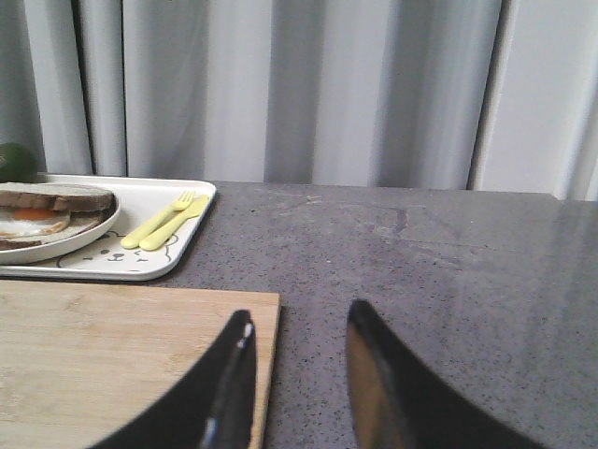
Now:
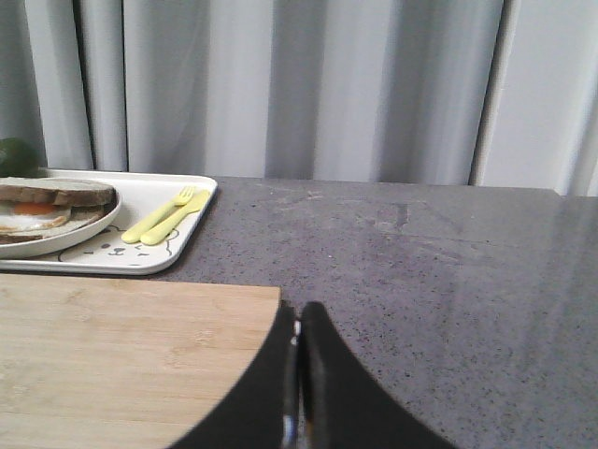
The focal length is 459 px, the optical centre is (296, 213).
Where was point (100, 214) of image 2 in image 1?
[99, 220]
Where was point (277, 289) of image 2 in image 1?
[277, 295]
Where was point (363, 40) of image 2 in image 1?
[361, 45]
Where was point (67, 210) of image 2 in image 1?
[66, 216]
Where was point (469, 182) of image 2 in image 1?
[468, 187]
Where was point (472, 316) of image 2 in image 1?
[471, 322]
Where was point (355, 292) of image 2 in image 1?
[354, 297]
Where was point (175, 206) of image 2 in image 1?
[174, 211]
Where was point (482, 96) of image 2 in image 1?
[481, 101]
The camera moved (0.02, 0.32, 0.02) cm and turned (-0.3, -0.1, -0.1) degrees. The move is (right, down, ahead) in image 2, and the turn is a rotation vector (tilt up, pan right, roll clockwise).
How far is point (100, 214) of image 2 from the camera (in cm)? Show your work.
Match in image 1: (99, 220)
Lens distortion: small
Without the rotation = (99, 220) rotated by (0.3, 0.1, 0.1) degrees = (100, 217)
Parallax in y = 217 - 214 = 3 px, too small to triangulate
Depth ≈ 52.8 cm
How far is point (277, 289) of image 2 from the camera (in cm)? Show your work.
Match in image 1: (277, 295)
Lens distortion: small
Without the rotation = (277, 295) rotated by (0.3, 0.1, 0.1) degrees = (278, 292)
Parallax in y = 292 - 289 = 3 px, too small to triangulate
Depth ≈ 41.2 cm
